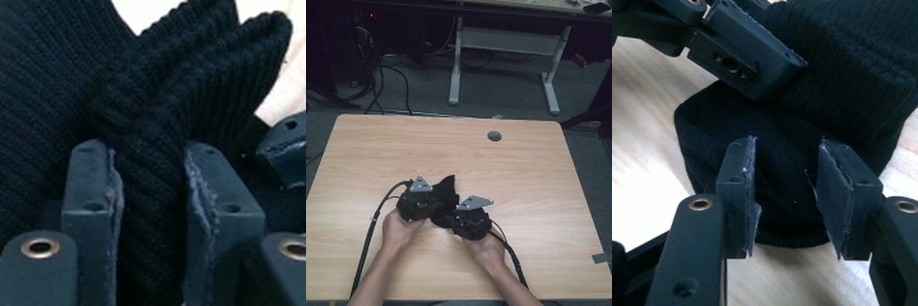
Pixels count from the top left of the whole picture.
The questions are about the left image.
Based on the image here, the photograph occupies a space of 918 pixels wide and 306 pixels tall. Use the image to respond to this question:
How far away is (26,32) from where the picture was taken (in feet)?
0.321

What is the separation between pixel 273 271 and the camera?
0.067m

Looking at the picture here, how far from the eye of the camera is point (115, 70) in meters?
0.103

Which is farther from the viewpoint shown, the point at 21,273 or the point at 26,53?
the point at 26,53

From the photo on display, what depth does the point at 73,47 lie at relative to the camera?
10.5cm

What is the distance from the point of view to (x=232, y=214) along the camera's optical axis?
0.076 m

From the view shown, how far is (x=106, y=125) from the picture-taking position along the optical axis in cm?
9.8

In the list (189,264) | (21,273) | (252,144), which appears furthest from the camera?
(252,144)

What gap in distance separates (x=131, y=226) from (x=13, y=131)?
3.1 centimetres

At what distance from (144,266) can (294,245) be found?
30 millimetres

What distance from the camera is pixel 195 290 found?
0.277ft

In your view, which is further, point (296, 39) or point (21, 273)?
point (296, 39)

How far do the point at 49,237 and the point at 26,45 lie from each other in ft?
0.154

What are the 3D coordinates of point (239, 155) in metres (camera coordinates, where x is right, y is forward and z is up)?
(0.022, 0.126, -0.001)

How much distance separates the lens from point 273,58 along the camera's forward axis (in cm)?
10.1

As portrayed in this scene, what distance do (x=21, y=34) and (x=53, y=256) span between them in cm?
5.3

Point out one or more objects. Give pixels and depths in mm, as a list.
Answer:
- sock (11,100): 94 mm

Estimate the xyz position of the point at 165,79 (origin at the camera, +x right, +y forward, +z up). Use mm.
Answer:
(2, 101, 16)
